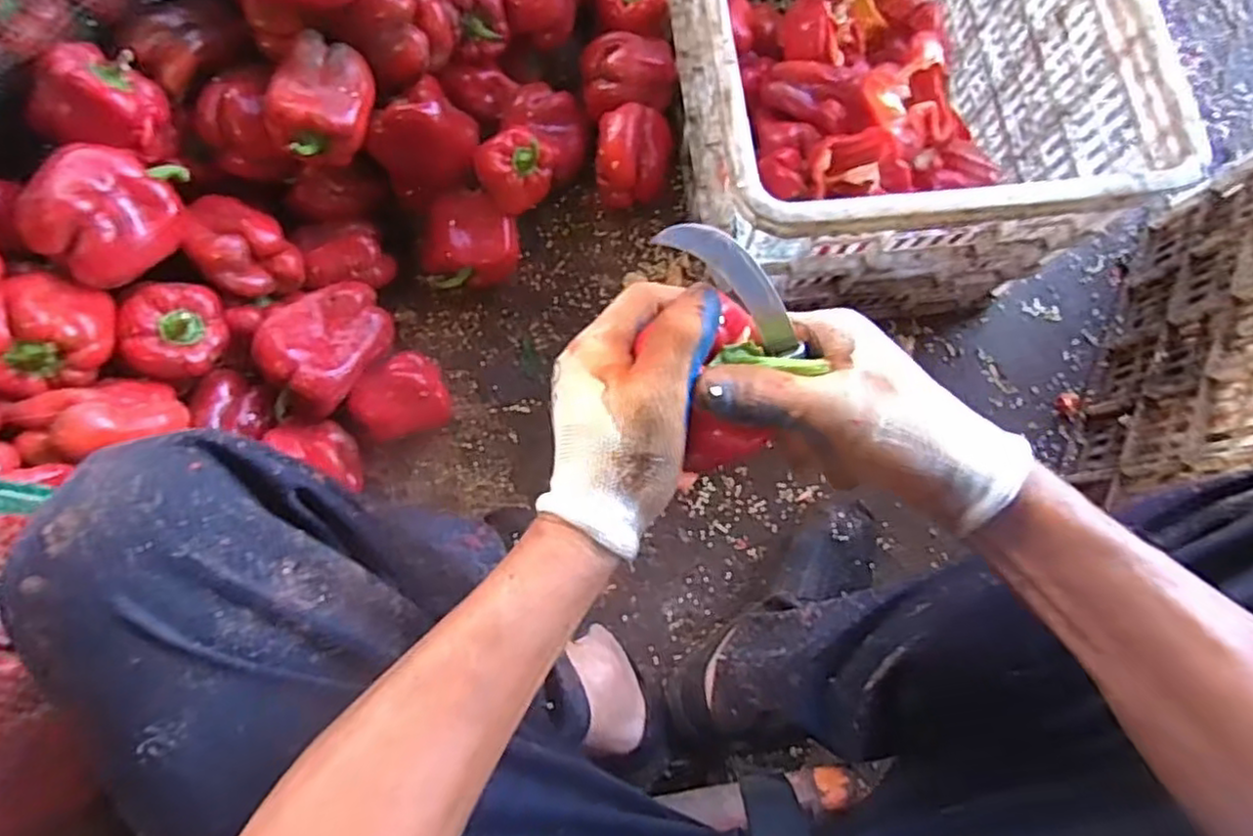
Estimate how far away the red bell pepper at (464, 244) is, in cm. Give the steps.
Endpoints: (419, 240), (520, 239)
Actual span ≈ 11.0 cm
Apparent span = √((520 − 419)² + (240 − 239)²) = 101 px
Focal length ≈ 700 px
Distance from the camera = focal length × actual span / apparent span = 700 × 11.0 / 101 = 76.2 cm
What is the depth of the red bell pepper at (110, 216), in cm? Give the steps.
Endpoints: (13, 216), (184, 216)
Actual span ≈ 15.0 cm
Apparent span = 184 − 13 = 171 px
Distance from the camera = focal length × actual span / apparent span = 700 × 15.0 / 171 = 61.4 cm
